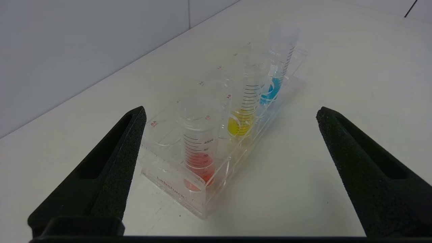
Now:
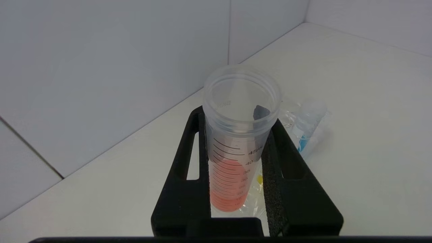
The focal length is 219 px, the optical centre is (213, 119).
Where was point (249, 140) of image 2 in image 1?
moved
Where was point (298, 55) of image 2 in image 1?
[265, 13]
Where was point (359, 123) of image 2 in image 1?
[331, 74]
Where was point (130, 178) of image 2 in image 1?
[70, 146]
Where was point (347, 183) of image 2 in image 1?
hidden
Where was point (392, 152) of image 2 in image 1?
[365, 99]
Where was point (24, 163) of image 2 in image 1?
out of view
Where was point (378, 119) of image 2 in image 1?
[349, 69]
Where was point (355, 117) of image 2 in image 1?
[327, 68]
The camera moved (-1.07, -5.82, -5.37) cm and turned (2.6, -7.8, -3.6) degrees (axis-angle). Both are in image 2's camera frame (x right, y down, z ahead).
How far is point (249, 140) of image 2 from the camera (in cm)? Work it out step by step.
Match in image 1: it moved, so can't triangulate
Depth by eye ≈ 9.9 cm
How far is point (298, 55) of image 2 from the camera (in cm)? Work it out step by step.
Match in image 1: (265, 13)
Lens distortion: small
Without the rotation = (265, 13) rotated by (-2.6, 7.8, 3.6) degrees = (303, 25)
Parallax in y = 25 - 55 = -30 px
Pixels from centre = 25 - 119 = -94 px
Depth = (focal length * move down - pixels from centre * move ahead) / parallax = (219 * (-5.82) - (-94) * (-5.37)) / (-30) = (-1274.58 - 504.78) / (-30) = -1779.36 / (-30) = 59.3 cm
